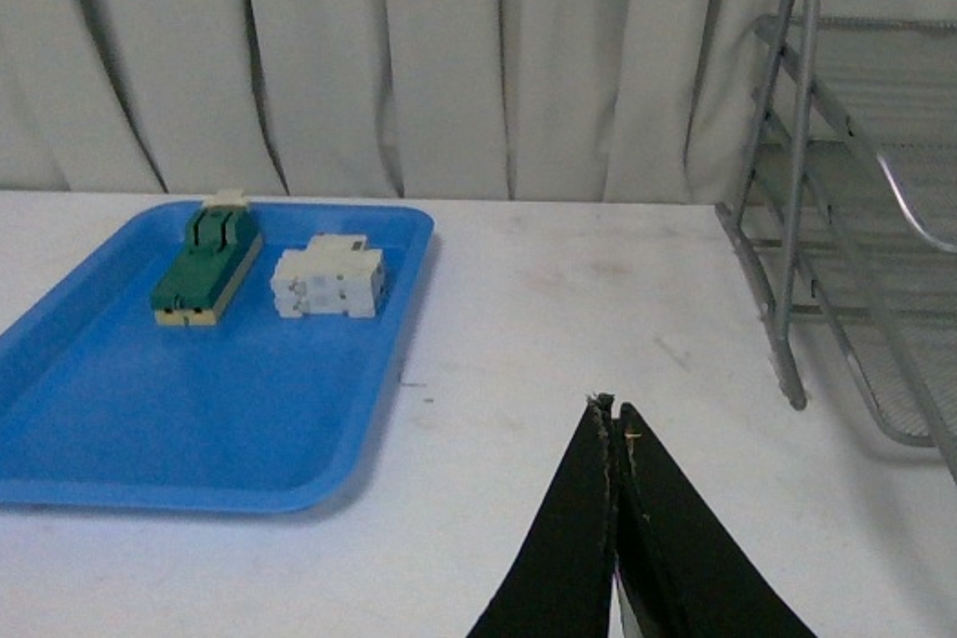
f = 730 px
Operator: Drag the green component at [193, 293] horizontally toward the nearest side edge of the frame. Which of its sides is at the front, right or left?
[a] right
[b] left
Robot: [b]
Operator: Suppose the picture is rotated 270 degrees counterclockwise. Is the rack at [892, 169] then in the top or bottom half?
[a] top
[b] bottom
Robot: [b]
